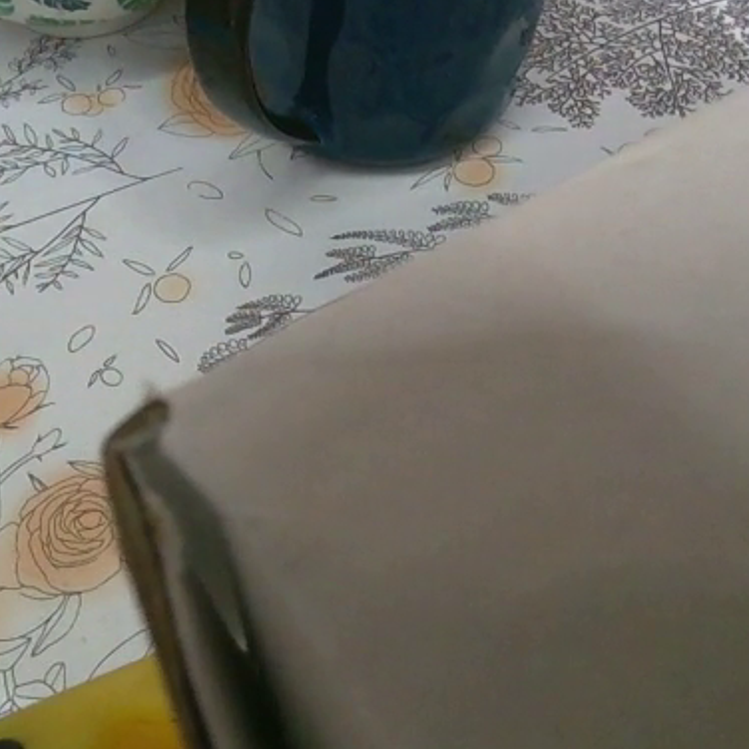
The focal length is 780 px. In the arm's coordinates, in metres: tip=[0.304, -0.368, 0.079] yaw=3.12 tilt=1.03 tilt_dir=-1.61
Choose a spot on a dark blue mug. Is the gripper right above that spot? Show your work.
Dark blue mug: at (359, 18)
Where the gripper would land: (320, 729)
Offset right in the picture ~ 0.010 m
Offset up in the picture ~ 0.135 m
Picture right, in the arm's axes = (cos(yaw), sin(yaw)) = (cos(3.12), sin(3.12)) = (-1.000, 0.022)
Picture up, in the arm's axes = (-sin(yaw), cos(yaw)) = (-0.022, -1.000)
Move = offset right * picture right + offset up * picture up = 0.010 * (-1.000, 0.022) + 0.135 * (-0.022, -1.000) = (-0.013, -0.135) m
New position = tip + move = (0.304, -0.368) + (-0.013, -0.135) = (0.291, -0.503) m
Length of the move = sqrt((-0.013)**2 + (-0.135)**2) = 0.136 m
Lined up (within 0.02 m)? 0.136 >= 0.02, so no
